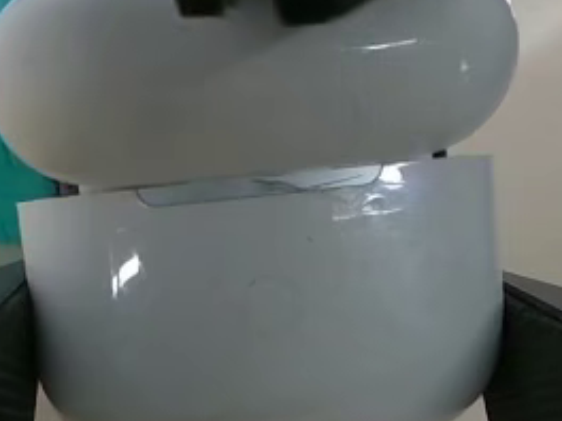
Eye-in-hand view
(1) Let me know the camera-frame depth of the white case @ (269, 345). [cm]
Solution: The depth is 8.4 centimeters.
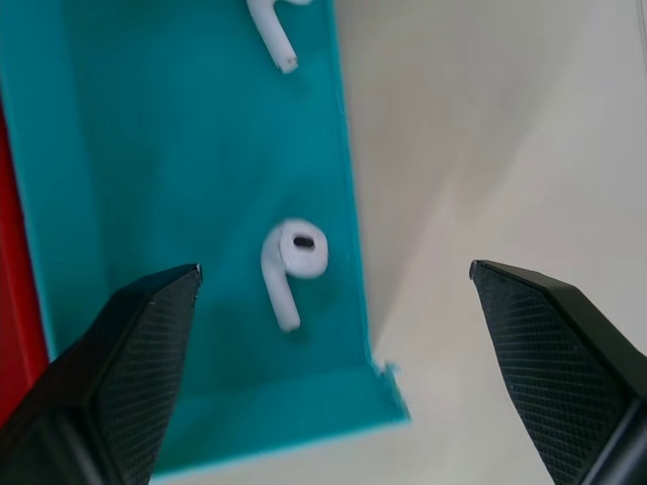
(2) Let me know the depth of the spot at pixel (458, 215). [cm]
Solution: The depth is 15.2 centimeters.
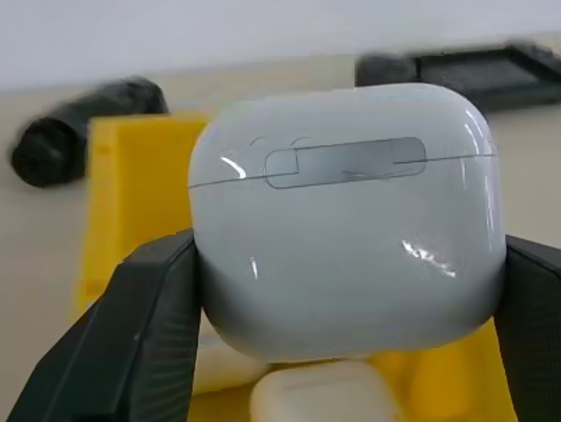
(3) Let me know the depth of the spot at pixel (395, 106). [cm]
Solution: The depth is 9.2 centimeters.
